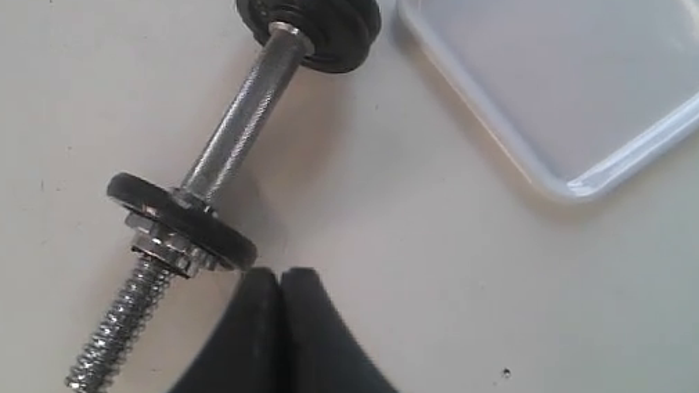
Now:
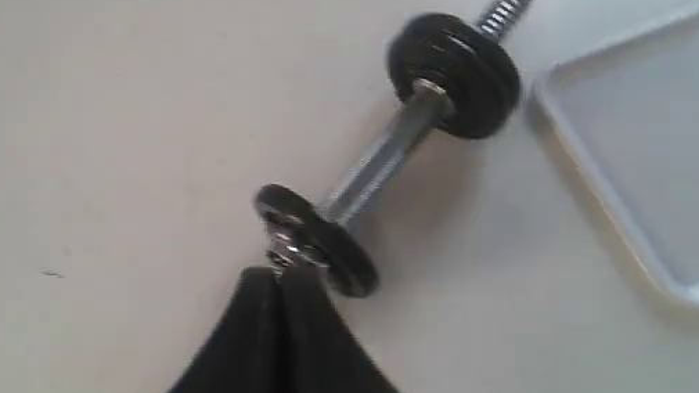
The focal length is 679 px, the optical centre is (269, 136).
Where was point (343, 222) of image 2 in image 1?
[209, 197]
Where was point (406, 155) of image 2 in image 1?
[268, 108]
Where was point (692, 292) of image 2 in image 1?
[571, 186]
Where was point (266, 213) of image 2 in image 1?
[123, 205]
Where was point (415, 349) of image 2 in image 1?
hidden
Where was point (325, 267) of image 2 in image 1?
[195, 253]
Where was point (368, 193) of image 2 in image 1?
[234, 158]
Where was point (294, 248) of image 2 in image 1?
[157, 240]
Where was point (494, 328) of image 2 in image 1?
[388, 268]
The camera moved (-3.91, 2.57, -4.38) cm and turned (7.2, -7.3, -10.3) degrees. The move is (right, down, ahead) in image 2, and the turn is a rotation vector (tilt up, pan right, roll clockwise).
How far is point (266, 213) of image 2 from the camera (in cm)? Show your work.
Match in image 1: (123, 205)
Lens distortion: small
With the camera's turn undone = (123, 205) rotated by (-7.2, 7.3, 10.3) degrees = (192, 270)
Disparity in x = 192 - 266 = -74 px
Pixels from centre = 192 - 269 = -77 px
Depth = (focal length * move right - pixels from centre * move ahead) / disparity = (679 * (-3.91) - (-77) * (-4.38)) / (-74) = (-2654.89 - 337.26) / (-74) = -2992.15 / (-74) = 40.4 cm
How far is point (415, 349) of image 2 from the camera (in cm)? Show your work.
Match in image 1: hidden, so can't triangulate
Depth ≈ 43.0 cm
